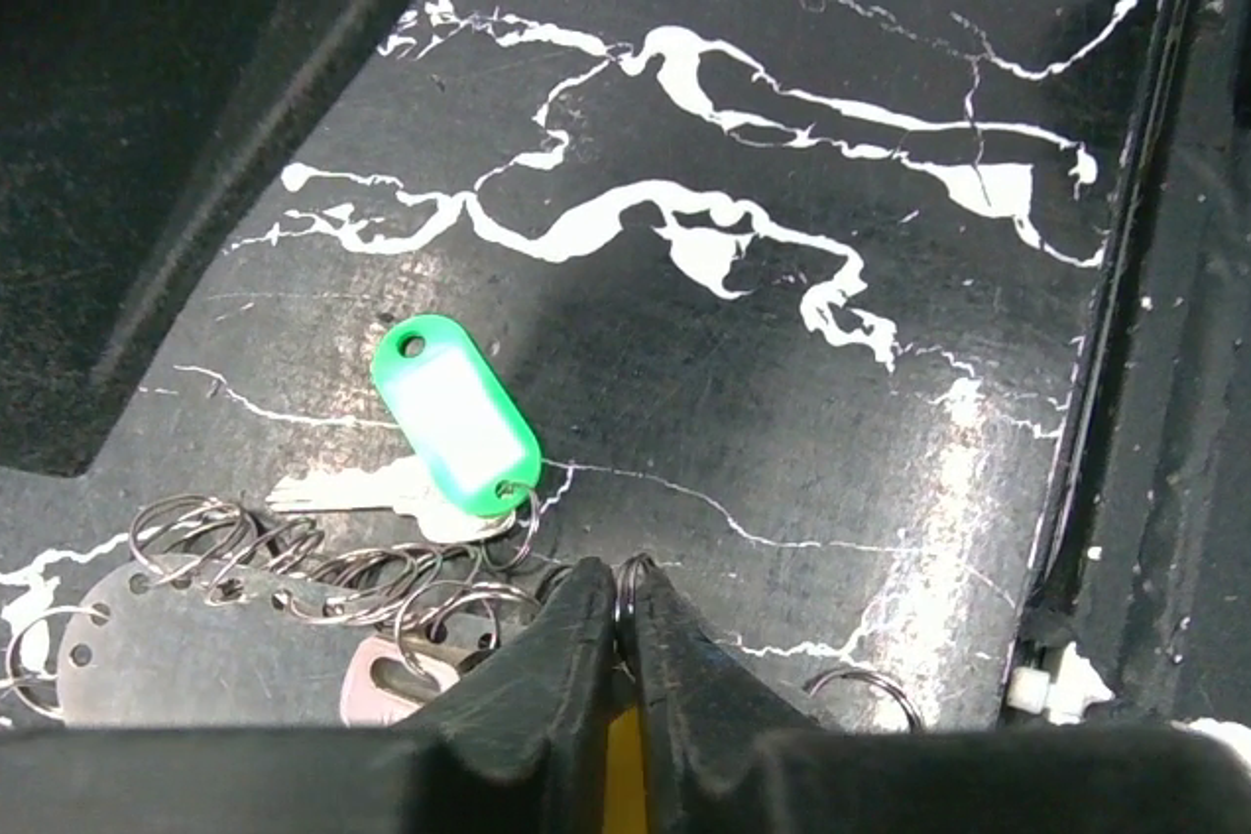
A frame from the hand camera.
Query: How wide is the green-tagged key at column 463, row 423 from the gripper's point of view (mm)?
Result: Approximately 22 mm.
